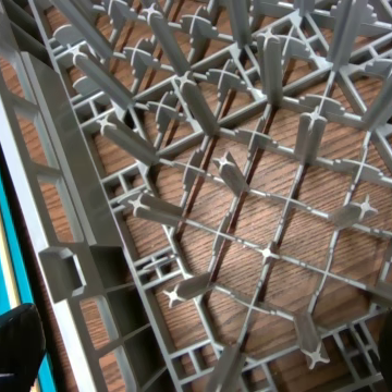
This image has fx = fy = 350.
Relative to the end effector, the grey dish rack near x=301, y=164 falls on the right.
The forward distance from the fingertips along the tool axis to the grey dish rack near x=301, y=164 is 16.9 centimetres.
